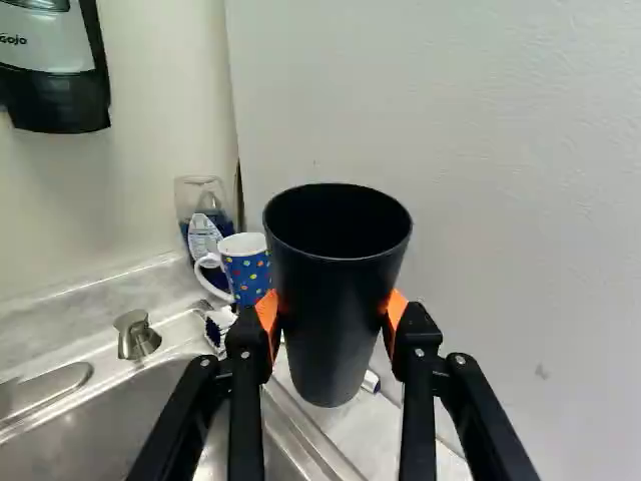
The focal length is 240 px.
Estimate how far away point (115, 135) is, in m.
0.344
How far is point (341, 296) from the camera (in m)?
0.115
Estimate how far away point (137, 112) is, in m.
0.352
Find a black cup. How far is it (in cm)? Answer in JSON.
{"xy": [337, 235], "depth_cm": 17.8}
